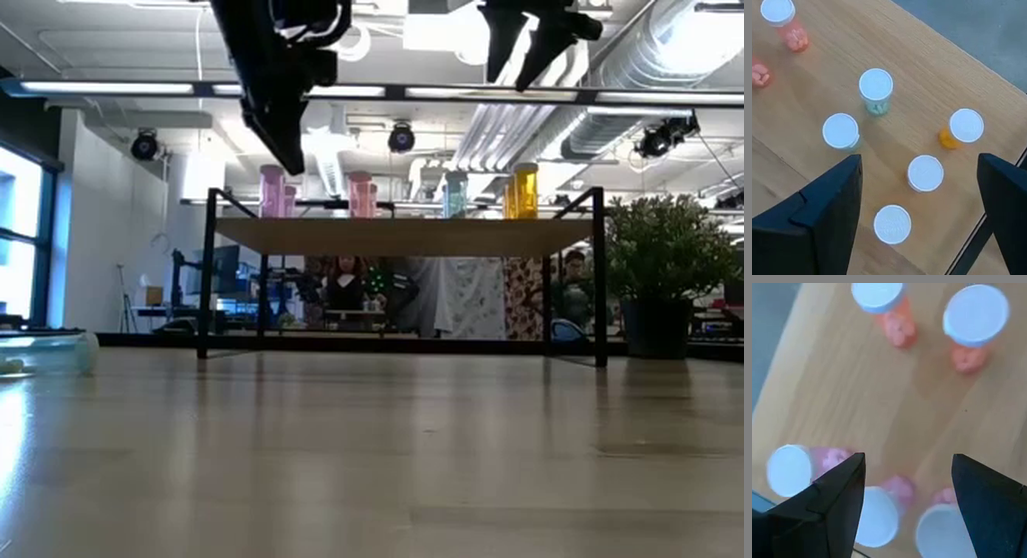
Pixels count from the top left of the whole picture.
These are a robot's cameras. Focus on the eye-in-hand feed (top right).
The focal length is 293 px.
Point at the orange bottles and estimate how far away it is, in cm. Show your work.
Pixel: (925, 173)
Endpoints: (907, 173), (943, 173)
Apparent size = 943 - 907 = 36 px
Physical size ~ 2.7 cm
Depth = focal length * physical size / apparent size = 293 * 2.7 / 36 = 22.0 cm
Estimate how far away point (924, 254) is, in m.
0.258
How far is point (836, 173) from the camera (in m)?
0.086
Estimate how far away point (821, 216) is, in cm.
6.2
